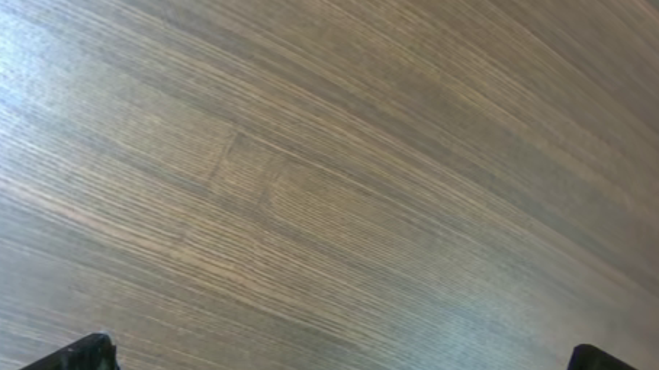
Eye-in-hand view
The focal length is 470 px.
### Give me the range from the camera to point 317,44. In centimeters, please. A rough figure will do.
It's 34cm away.

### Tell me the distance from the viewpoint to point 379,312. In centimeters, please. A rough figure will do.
35cm or so.

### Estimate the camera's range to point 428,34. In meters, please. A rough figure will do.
It's 0.36m away.

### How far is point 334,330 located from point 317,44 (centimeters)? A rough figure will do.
Roughly 21cm.

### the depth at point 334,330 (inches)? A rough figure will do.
Point 334,330 sits about 13in away.

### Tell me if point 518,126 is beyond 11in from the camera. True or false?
true

